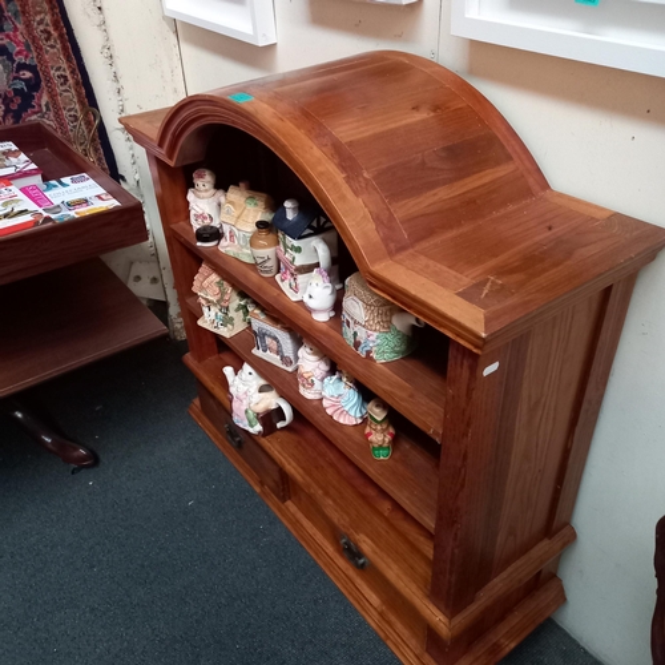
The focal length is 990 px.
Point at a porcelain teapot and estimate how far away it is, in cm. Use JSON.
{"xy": [253, 399], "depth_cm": 218.9}
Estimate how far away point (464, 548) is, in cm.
172.2
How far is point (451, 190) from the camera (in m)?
1.65
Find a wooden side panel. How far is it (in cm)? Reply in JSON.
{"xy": [507, 448], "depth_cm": 166.9}
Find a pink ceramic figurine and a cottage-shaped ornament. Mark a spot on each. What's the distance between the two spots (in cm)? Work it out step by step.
Pink ceramic figurine: at (311, 371), depth ≈ 200.9 cm
Cottage-shaped ornament: at (305, 248), depth ≈ 187.3 cm
Offset across the image ≈ 24.1 cm
Depth offset = 200.9 - 187.3 = 13.6 cm
Distance = sqrt(offset across the image^2 + depth offset^2) = sqrt(24.1^2 + 13.6^2) = 27.7 cm
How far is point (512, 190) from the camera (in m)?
1.69
